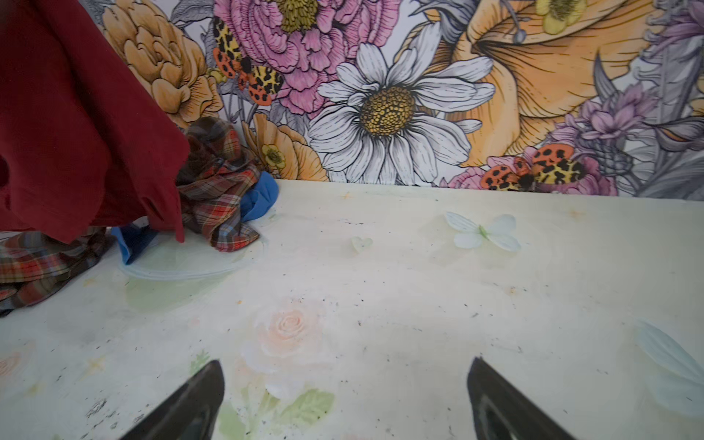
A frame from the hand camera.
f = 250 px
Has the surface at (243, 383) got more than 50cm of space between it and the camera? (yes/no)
No.
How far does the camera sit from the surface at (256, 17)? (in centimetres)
42.6
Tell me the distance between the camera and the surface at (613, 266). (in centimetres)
30.7
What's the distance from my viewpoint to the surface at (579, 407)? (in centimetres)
21.2
